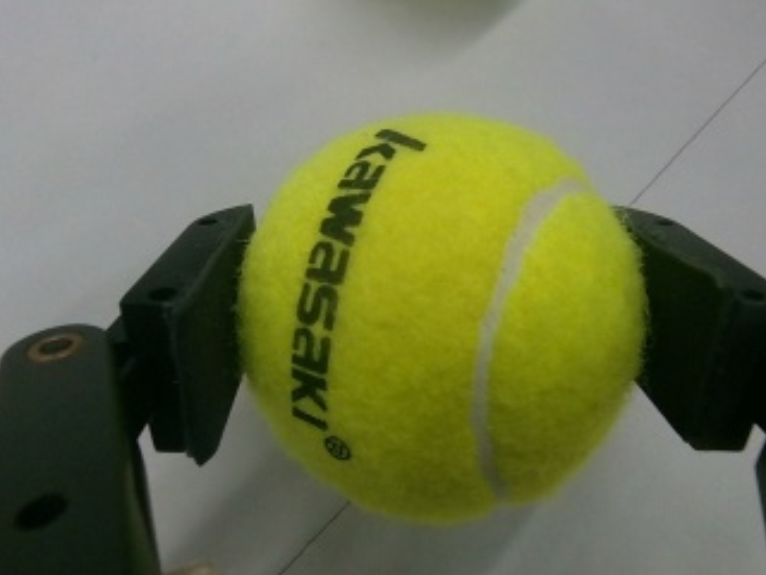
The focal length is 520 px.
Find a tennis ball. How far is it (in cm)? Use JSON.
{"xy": [441, 305], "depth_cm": 6.6}
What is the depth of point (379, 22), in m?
0.16
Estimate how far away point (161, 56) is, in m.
0.15
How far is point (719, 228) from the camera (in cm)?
14.7
